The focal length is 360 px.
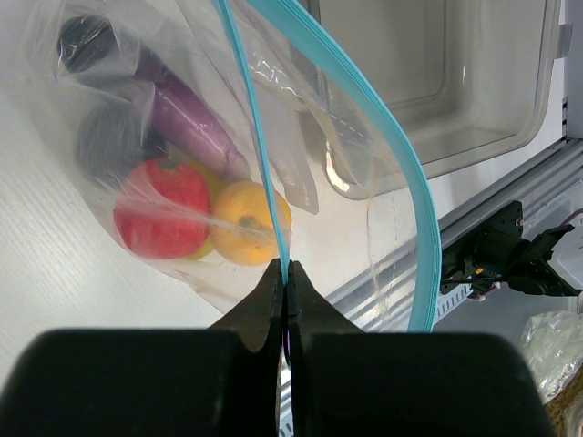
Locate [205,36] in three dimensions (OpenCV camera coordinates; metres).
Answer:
(-0.078, -0.165, 0.313)

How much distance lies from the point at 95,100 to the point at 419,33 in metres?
0.352

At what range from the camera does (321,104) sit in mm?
377

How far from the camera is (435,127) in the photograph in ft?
1.486

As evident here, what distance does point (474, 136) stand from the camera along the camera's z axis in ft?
1.375

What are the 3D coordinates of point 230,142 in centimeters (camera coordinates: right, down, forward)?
(-6.1, -7.8, 34.8)

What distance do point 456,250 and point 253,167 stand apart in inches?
13.83

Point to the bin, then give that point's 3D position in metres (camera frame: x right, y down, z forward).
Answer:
[437,82], at (0.181, -0.175, 0.442)

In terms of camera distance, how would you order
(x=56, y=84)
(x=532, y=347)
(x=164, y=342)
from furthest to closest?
(x=532, y=347)
(x=56, y=84)
(x=164, y=342)

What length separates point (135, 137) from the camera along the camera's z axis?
31.4 cm

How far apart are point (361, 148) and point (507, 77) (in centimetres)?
19.6

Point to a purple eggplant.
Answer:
(187, 123)

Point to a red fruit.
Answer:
(162, 209)

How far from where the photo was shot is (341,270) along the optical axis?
0.454 metres

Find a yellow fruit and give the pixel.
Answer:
(248, 221)

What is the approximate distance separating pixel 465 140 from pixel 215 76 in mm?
288

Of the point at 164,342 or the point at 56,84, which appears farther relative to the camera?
the point at 56,84

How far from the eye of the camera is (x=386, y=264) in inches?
19.08

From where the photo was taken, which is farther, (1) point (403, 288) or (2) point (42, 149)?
(1) point (403, 288)

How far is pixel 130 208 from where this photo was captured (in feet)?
1.034

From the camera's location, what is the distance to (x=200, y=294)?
372 millimetres
